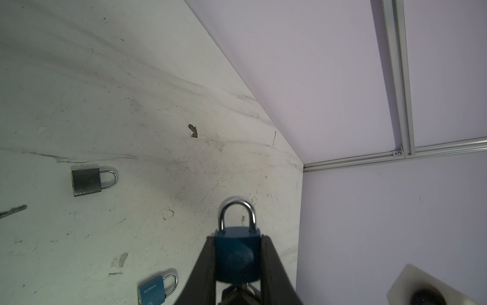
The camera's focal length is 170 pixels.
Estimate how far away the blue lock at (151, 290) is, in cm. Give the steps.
Real size ≈ 6.4 cm
Opposite edges: (137, 293), (176, 287)
Size in pixels = √((176 − 137)² + (293 − 287)²) = 39 px
Distance = focal length × real size / size in pixels = 170 × 6.4 / 39 = 27.9 cm
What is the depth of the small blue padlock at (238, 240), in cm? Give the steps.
Real size ≈ 2.3 cm
Opposite edges: (214, 240), (260, 240)
Size in pixels = 260 − 214 = 46 px
Distance = focal length × real size / size in pixels = 170 × 2.3 / 46 = 8.5 cm
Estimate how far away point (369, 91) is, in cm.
51.8
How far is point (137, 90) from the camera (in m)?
0.31
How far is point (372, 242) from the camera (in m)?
0.59
